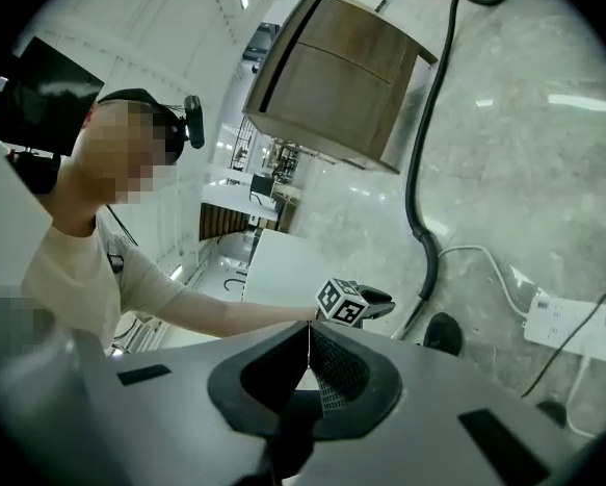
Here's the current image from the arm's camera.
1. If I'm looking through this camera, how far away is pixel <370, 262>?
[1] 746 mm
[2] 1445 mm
[1]
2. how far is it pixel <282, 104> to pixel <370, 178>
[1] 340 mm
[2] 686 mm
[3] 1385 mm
[2]
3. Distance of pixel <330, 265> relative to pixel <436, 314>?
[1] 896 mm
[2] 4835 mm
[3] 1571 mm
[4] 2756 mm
[1]
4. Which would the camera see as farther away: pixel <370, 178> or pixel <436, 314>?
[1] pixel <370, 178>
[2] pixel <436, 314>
[1]
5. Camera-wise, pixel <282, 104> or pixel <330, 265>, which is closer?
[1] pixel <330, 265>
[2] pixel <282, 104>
[2]
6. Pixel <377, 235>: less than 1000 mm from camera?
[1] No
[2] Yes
[2]
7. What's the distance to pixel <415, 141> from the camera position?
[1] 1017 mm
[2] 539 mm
[2]
